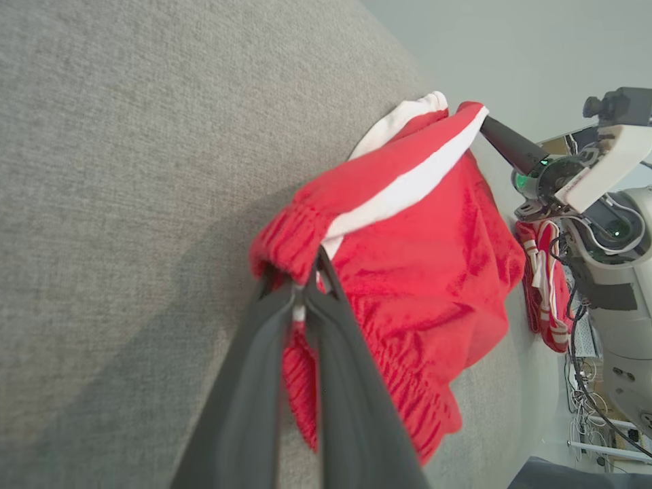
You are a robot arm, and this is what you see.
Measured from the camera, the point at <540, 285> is 42.5 cm away.
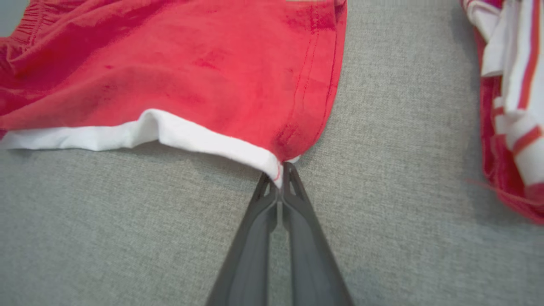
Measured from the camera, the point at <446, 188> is 9.2 cm away.
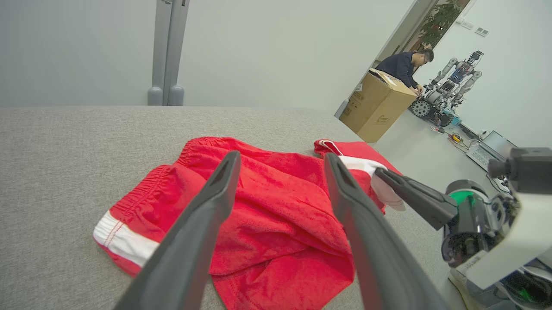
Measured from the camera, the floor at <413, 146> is 199.2 cm away.
